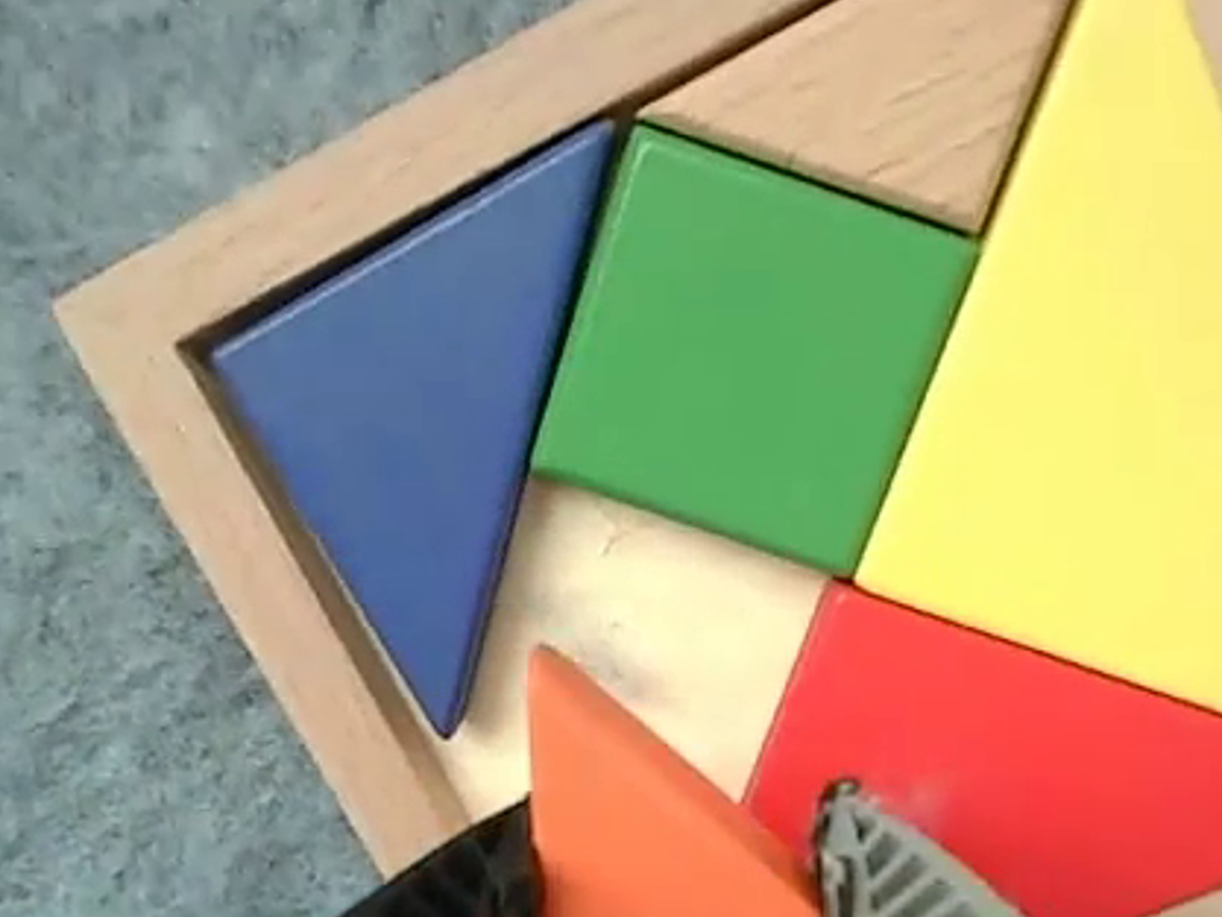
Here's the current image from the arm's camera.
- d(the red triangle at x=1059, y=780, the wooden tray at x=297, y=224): 9.8 centimetres
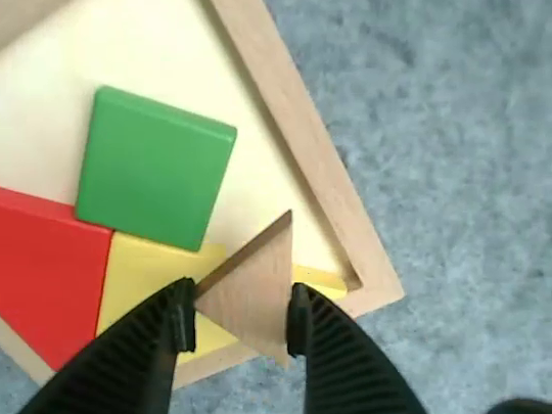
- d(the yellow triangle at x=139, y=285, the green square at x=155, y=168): 3.7 centimetres
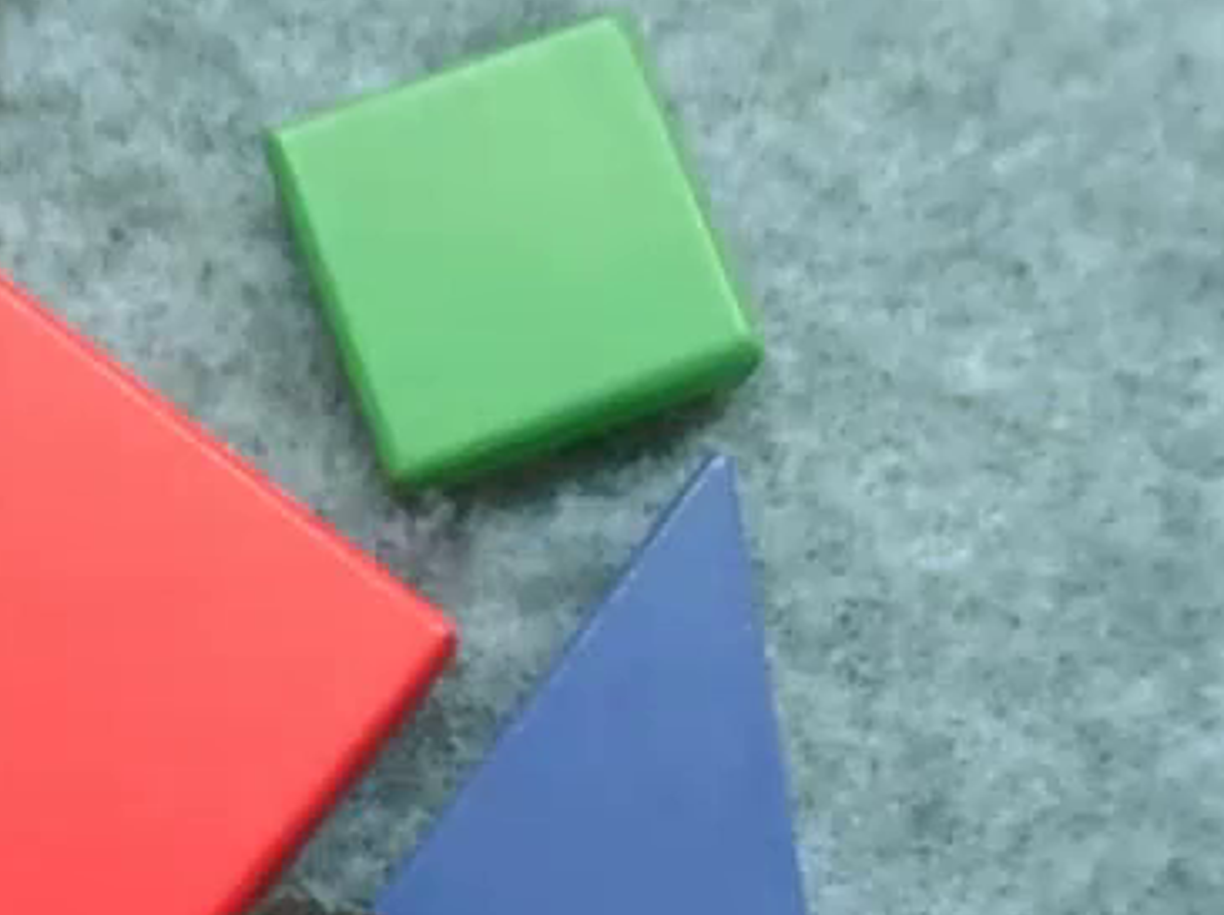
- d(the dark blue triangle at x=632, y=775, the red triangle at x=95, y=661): 4.7 centimetres
